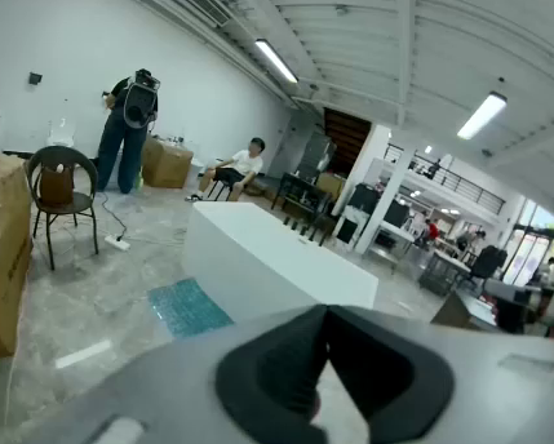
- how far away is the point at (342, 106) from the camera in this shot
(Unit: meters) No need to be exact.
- about 3.4 m
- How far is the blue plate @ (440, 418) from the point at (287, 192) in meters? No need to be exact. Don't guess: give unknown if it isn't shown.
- unknown
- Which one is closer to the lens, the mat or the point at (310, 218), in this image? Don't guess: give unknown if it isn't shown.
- the mat
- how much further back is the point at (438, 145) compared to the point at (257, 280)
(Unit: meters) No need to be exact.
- about 1.4 m
